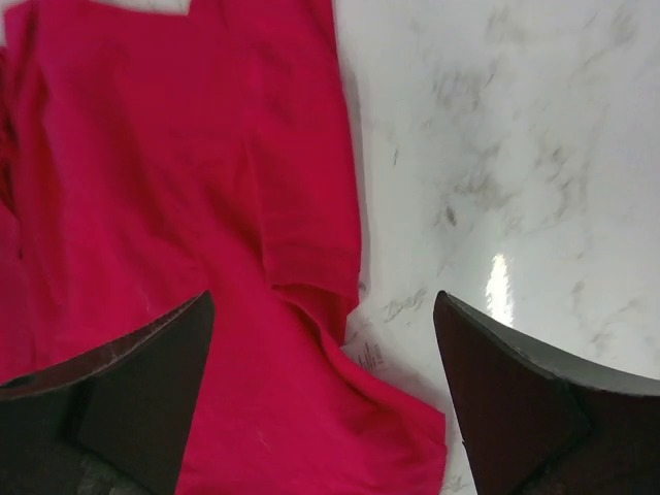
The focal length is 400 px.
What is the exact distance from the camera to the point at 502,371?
93mm

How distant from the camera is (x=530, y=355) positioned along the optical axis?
0.088 m

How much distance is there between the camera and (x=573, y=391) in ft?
0.218

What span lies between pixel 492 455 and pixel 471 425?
0.044ft

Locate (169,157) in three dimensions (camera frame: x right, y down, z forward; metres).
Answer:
(-0.130, -0.075, 0.330)

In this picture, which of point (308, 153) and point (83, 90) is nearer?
point (308, 153)

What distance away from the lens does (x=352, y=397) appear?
295mm

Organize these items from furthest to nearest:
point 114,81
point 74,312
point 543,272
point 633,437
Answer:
1. point 74,312
2. point 114,81
3. point 543,272
4. point 633,437

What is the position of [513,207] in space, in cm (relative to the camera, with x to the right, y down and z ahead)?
(12.1, -2.7, 26.2)

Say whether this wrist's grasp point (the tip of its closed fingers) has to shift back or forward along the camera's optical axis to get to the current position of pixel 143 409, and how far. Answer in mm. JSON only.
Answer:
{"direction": "back", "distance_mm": 56}

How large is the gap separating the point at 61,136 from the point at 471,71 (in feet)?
1.090

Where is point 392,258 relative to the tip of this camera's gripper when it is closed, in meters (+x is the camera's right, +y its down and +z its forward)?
(0.048, -0.014, 0.141)

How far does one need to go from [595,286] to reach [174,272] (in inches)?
12.31

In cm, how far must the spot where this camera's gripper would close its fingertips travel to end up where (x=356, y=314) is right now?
15.8

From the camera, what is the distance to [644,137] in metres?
0.236

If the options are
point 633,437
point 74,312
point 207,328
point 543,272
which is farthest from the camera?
point 74,312

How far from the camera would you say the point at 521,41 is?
0.819ft

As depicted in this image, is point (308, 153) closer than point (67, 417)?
No

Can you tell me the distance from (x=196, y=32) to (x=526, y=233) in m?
0.286

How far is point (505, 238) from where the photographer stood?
10.44 inches

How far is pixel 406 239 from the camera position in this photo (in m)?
0.285

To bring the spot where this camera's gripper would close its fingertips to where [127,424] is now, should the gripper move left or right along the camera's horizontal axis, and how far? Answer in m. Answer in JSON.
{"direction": "left", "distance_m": 0.041}

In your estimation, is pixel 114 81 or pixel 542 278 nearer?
pixel 542 278

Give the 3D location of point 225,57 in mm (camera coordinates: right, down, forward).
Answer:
(-79, -146, 306)

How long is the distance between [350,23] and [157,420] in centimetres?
27.6

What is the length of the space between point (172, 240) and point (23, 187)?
0.522ft

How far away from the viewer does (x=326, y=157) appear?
0.949 feet
